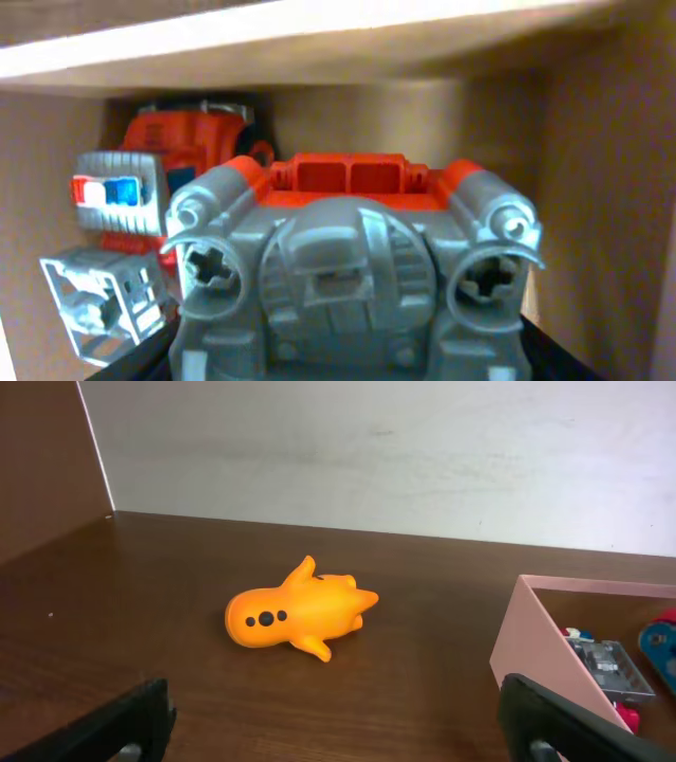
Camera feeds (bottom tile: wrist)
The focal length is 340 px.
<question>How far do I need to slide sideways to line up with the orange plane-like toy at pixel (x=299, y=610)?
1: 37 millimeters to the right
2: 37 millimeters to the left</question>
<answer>2</answer>
